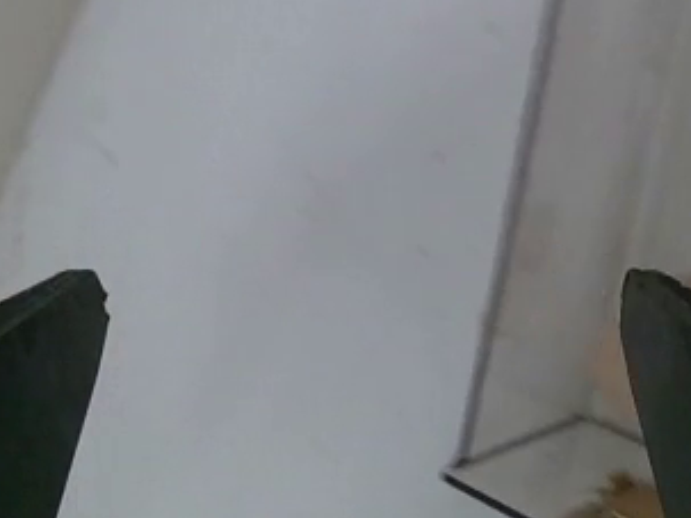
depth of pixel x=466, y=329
Approximately 29 cm.
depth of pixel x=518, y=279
Approximately 27 cm.
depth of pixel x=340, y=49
Approximately 32 cm.
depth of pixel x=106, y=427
Approximately 44 cm.
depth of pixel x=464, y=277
Approximately 29 cm.
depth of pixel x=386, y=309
Approximately 31 cm.
